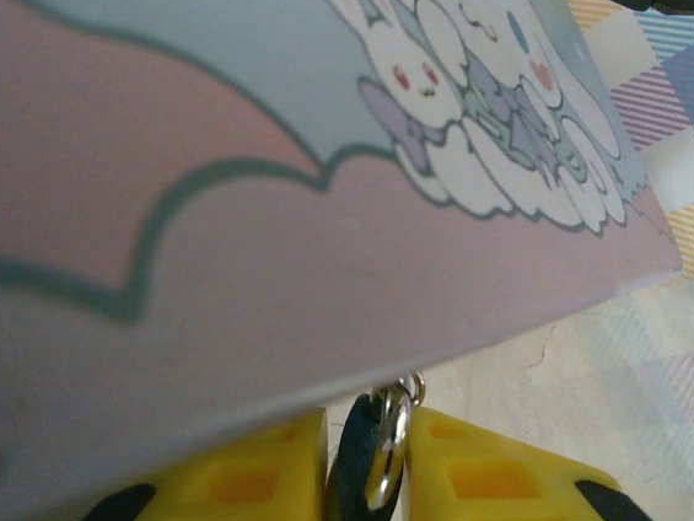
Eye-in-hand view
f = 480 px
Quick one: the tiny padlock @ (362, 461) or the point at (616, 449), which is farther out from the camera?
The point at (616, 449) is the farther one.
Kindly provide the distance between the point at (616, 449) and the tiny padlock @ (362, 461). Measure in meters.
Around 0.209m.
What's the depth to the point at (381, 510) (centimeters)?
Depth: 7.8cm.
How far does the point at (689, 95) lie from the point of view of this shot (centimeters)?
56.6cm or so.
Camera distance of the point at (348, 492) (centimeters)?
Somewhere near 7.8cm.
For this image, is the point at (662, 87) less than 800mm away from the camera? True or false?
true
